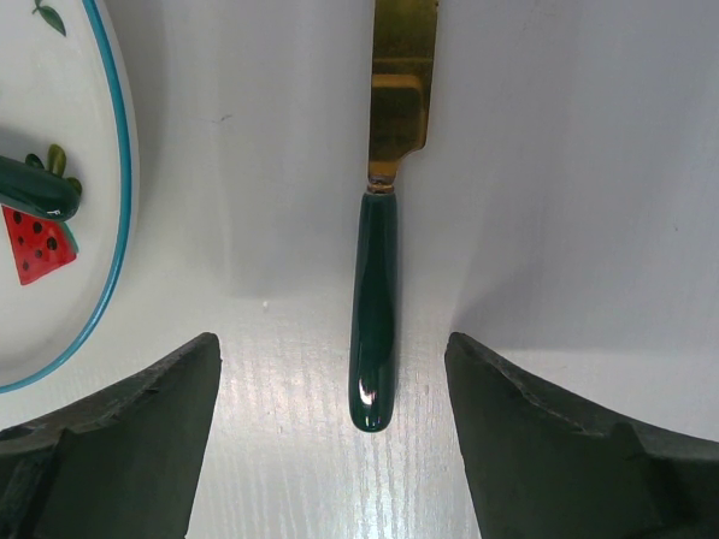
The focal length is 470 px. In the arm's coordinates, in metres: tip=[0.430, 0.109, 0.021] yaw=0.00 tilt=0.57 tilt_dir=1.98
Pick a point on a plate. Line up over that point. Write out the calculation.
Plate: pixel (40, 95)
Spot straight below the gripper: (338, 328)
Offset right in the image ≈ -0.094 m
Offset up in the image ≈ 0.072 m
Image right, in the arm's axes = (cos(yaw), sin(yaw)) = (cos(0.00), sin(0.00)) = (1.000, 0.000)
Image up, in the arm's axes = (-sin(yaw), cos(yaw)) = (0.000, 1.000)
Move = offset right × image right + offset up × image up = -0.094 × (1.000, 0.000) + 0.072 × (0.000, 1.000) = (-0.094, 0.072) m
Goal = tip + move = (0.430, 0.109) + (-0.094, 0.072) = (0.336, 0.181) m
Distance to move = √((-0.094)² + 0.072²) = 0.118 m
Lined up before moving (within 0.02 m)? 0.118 ≥ 0.02, so no
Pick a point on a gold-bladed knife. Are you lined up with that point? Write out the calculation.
Gold-bladed knife: pixel (404, 23)
Spot straight below the gripper: (338, 328)
Offset right in the image ≈ 0.017 m
Offset up in the image ≈ 0.090 m
Image right, in the arm's axes = (cos(yaw), sin(yaw)) = (cos(0.00), sin(0.00)) = (1.000, 0.000)
Image up, in the arm's axes = (-sin(yaw), cos(yaw)) = (0.000, 1.000)
Move = offset right × image right + offset up × image up = 0.017 × (1.000, 0.000) + 0.090 × (0.000, 1.000) = (0.017, 0.090) m
Goal = tip + move = (0.430, 0.109) + (0.017, 0.090) = (0.447, 0.199) m
Distance to move = √(0.017² + 0.090²) = 0.092 m
Lined up (within 0.02 m)? 0.092 ≥ 0.02, so no
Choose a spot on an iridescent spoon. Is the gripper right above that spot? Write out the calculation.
Iridescent spoon: pixel (22, 187)
Spot straight below the gripper: (338, 328)
Offset right in the image ≈ -0.097 m
Offset up in the image ≈ 0.046 m
Image right, in the arm's axes = (cos(yaw), sin(yaw)) = (cos(0.00), sin(0.00)) = (1.000, 0.000)
Image up, in the arm's axes = (-sin(yaw), cos(yaw)) = (0.000, 1.000)
Move = offset right × image right + offset up × image up = -0.097 × (1.000, 0.000) + 0.046 × (0.000, 1.000) = (-0.097, 0.046) m
Goal = tip + move = (0.430, 0.109) + (-0.097, 0.046) = (0.333, 0.155) m
Distance to move = √((-0.097)² + 0.046²) = 0.107 m
Lined up (within 0.02 m)? 0.107 ≥ 0.02, so no
